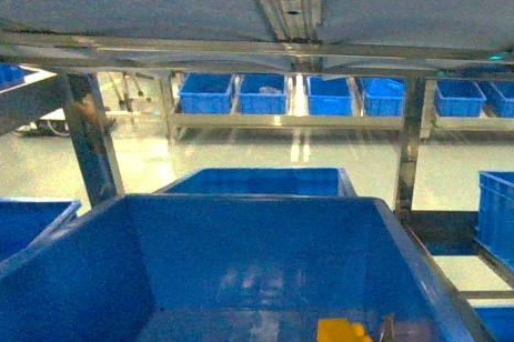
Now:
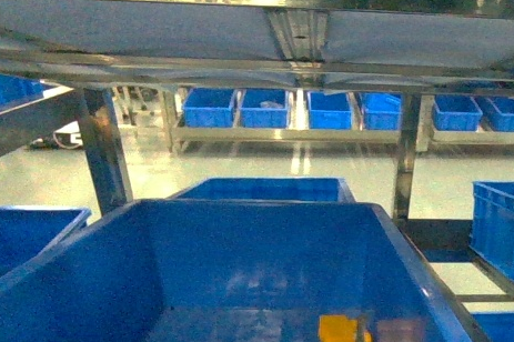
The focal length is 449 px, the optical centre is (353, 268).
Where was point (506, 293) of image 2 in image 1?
out of view
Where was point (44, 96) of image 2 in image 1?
[26, 81]
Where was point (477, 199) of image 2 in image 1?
[484, 190]
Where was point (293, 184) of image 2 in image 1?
[291, 175]
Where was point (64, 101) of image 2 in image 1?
[48, 87]
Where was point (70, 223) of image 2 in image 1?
[59, 216]
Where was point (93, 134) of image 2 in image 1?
[80, 122]
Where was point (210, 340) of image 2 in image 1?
out of view
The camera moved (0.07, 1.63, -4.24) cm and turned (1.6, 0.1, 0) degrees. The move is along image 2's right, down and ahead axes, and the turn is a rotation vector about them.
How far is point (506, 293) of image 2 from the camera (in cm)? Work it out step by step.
Match in image 1: out of view, so can't triangulate
Depth ≈ 94.8 cm
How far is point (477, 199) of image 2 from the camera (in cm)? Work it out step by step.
Match in image 1: (484, 190)
Lens distortion: small
Without the rotation = (484, 190) rotated by (-1.6, -0.1, 0) degrees = (483, 203)
Shift in x = 483 − 477 = 6 px, too small to triangulate
Depth ≈ 109.9 cm
